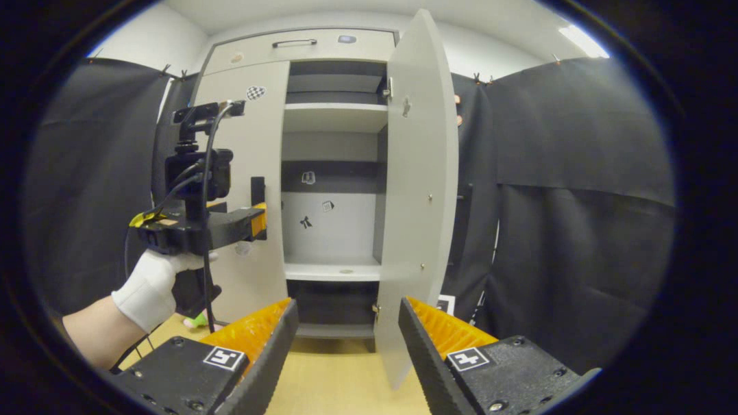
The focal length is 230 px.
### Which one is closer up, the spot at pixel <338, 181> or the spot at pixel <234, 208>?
spot at pixel <234, 208>

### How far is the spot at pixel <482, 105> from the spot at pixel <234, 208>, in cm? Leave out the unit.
133.7

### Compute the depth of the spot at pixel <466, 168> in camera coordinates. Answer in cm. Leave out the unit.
104.5

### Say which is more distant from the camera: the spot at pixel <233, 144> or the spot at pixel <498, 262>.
spot at pixel <498, 262>

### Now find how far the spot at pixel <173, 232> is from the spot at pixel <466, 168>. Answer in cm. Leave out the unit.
116.6

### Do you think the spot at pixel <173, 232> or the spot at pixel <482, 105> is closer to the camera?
spot at pixel <173, 232>

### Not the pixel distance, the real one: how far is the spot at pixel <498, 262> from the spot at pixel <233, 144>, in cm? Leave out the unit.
134.1

